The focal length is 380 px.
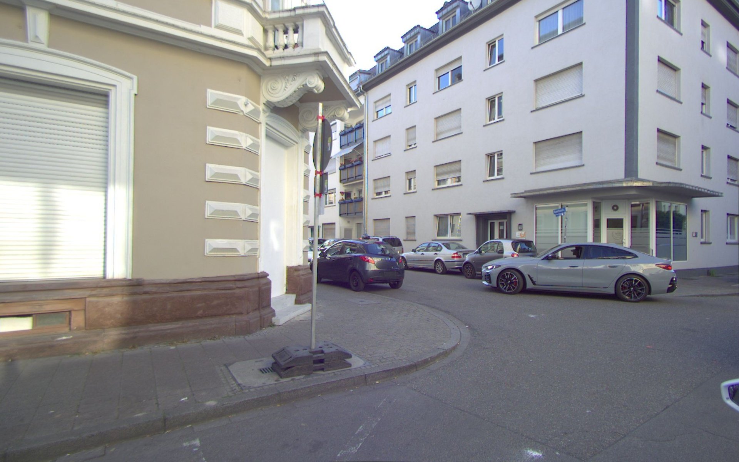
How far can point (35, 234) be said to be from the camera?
4813 mm

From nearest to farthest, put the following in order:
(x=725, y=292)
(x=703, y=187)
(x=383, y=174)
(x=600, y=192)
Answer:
(x=725, y=292), (x=600, y=192), (x=703, y=187), (x=383, y=174)

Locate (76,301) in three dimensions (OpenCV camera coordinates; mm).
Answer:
(-3735, 817, 4781)

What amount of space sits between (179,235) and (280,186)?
9.10ft

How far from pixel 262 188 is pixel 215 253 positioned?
70.5 inches

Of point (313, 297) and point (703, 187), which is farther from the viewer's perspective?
point (703, 187)

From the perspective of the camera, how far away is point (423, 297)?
973 centimetres

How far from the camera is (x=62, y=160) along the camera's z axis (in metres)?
4.98

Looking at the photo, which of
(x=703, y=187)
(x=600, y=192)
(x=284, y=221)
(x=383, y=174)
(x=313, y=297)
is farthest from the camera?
(x=383, y=174)

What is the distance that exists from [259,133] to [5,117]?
10.5 feet

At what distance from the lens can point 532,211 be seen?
1692 centimetres

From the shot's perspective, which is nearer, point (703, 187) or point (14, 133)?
point (14, 133)

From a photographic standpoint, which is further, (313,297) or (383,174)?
(383,174)

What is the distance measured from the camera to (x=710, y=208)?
59.4ft

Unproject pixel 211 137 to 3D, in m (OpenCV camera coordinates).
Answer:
(-2.42, -1.38, 5.67)

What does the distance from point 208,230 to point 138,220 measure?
0.90m

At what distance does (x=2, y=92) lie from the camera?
4652mm

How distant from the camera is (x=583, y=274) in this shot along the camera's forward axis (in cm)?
990

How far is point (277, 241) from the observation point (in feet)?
25.5

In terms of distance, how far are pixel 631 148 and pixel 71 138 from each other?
1609 cm

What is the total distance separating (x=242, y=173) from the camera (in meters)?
5.93

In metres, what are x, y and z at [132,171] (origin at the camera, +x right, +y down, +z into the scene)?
(-3.26, -0.81, 5.17)

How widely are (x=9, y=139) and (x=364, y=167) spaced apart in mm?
24148
